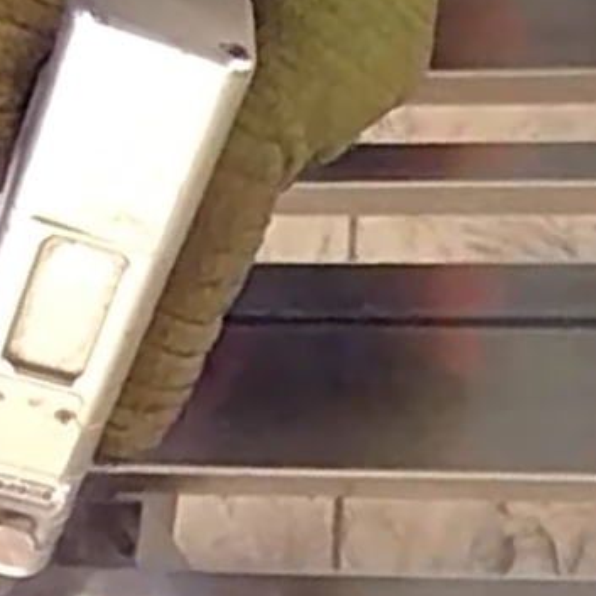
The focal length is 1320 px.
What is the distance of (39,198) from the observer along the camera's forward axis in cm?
24.5

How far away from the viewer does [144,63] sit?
23.0 centimetres

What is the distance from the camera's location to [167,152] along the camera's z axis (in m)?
0.240

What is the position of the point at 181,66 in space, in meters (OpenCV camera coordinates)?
(-0.020, -0.040, 0.231)

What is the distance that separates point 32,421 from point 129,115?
73mm

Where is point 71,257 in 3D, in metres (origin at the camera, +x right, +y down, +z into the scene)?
(-0.043, -0.008, 0.255)

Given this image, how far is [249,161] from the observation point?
0.274 meters

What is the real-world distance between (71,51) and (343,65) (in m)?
0.068

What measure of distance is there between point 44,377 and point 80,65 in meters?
0.068

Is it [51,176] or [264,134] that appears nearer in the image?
[51,176]

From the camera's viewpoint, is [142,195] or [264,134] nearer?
[142,195]

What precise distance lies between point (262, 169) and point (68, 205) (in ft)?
0.157

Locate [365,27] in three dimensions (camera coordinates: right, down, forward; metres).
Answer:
(0.014, -0.057, 0.278)

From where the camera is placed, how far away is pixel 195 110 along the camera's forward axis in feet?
0.772

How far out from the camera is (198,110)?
23.5 centimetres

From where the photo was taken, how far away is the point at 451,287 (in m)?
0.436

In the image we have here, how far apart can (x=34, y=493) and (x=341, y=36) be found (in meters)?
0.117

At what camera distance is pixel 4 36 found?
0.284 meters

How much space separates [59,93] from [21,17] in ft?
0.177

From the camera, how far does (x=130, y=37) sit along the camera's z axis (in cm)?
22.8

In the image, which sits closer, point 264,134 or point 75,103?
point 75,103
